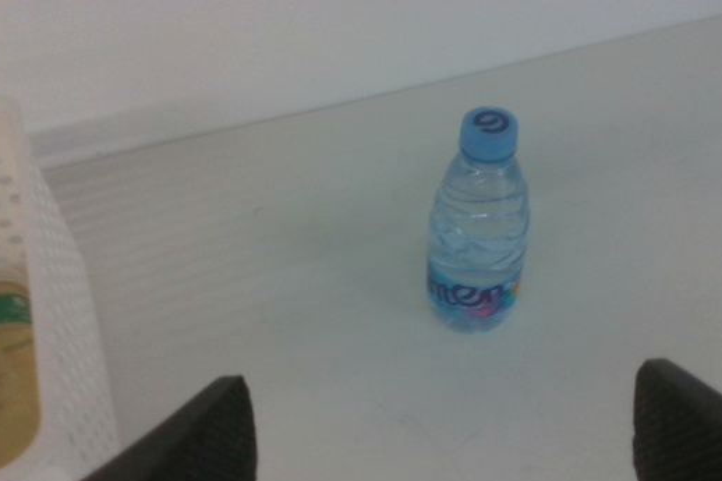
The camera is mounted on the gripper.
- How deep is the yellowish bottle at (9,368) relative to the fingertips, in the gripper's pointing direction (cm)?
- 22.5 cm
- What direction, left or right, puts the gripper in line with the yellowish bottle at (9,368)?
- Left
